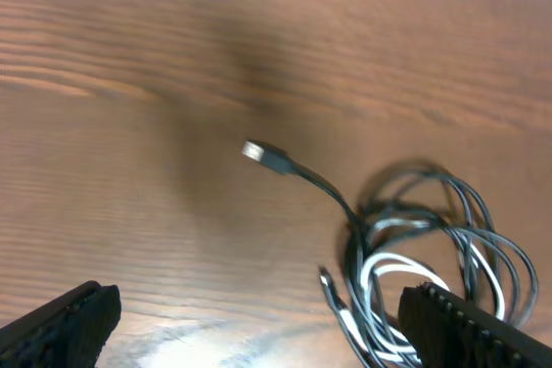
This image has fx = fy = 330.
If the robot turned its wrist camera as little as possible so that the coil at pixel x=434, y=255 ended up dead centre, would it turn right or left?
right
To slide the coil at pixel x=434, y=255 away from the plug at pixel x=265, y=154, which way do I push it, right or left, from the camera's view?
right
